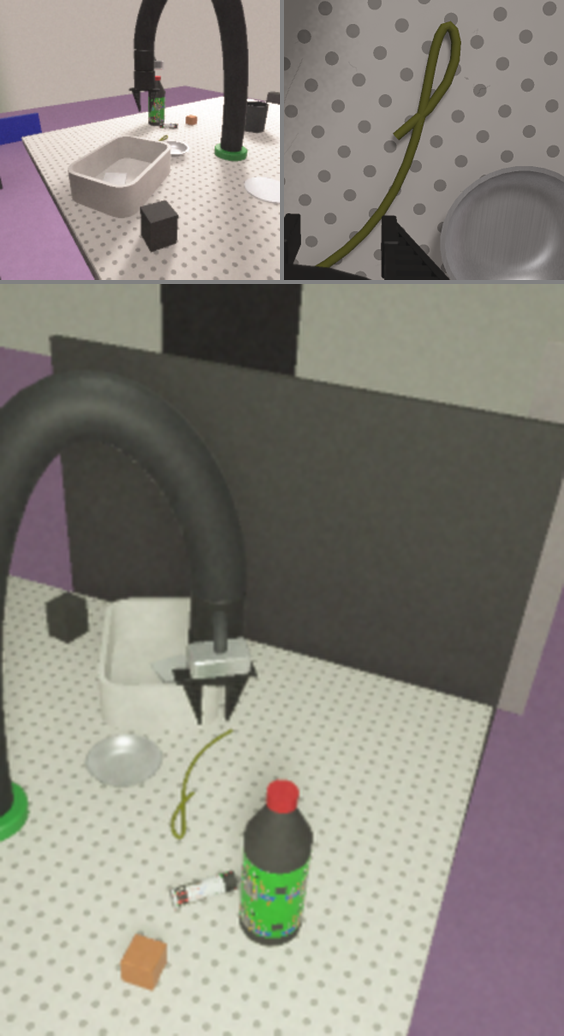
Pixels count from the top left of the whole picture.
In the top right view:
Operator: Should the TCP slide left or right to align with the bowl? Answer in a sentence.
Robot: Aligning the TCP with the bowl requires a shift to the right.
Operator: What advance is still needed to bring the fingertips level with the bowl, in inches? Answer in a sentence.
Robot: Measured along the approach axis, the fingertips are short of the bowl by 4.1 inches.
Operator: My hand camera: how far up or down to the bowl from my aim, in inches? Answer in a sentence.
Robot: In the gripper's frame, the bowl sits relative to its pointing line, up or down, at 2.3 inches down.
